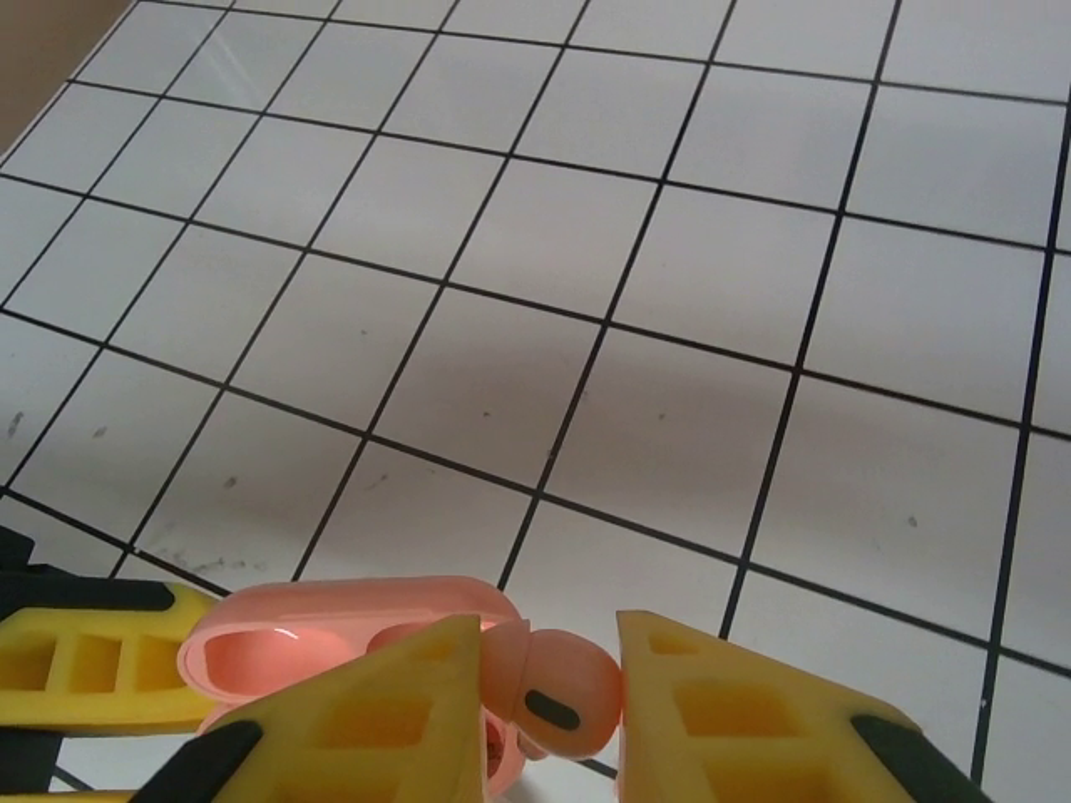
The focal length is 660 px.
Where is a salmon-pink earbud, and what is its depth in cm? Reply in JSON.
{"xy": [548, 681], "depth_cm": 8.2}
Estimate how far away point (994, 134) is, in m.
0.360
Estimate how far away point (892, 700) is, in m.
0.261
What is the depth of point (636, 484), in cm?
31.6
